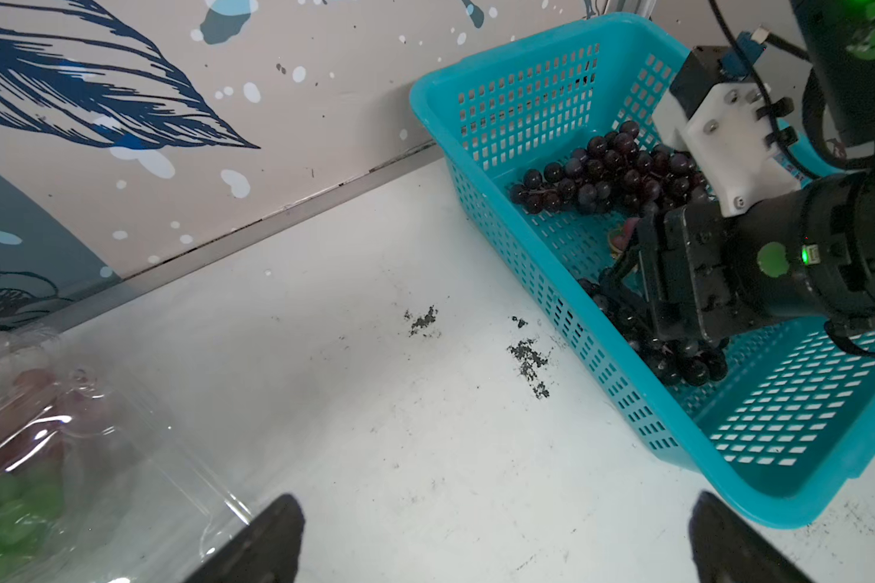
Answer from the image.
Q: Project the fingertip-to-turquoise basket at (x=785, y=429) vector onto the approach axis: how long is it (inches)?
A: 4.6 inches
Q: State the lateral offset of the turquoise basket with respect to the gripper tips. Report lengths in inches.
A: Right by 7.0 inches
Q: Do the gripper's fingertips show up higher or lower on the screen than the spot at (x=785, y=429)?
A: Lower
